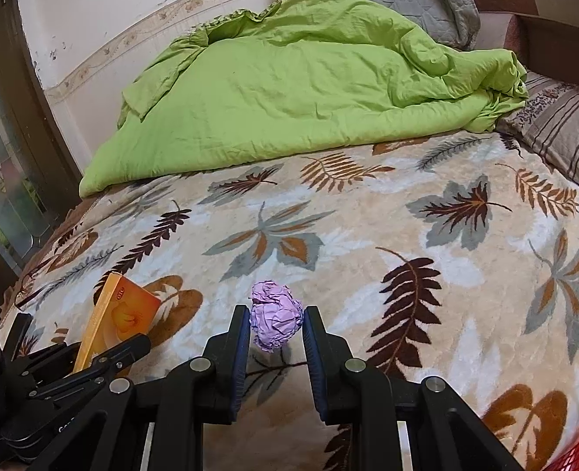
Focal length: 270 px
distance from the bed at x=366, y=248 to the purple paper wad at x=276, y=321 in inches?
7.9 inches or so.
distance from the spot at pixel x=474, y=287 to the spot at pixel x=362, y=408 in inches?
8.3 inches or so.
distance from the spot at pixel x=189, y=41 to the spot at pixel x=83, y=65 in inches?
26.0 inches or so.
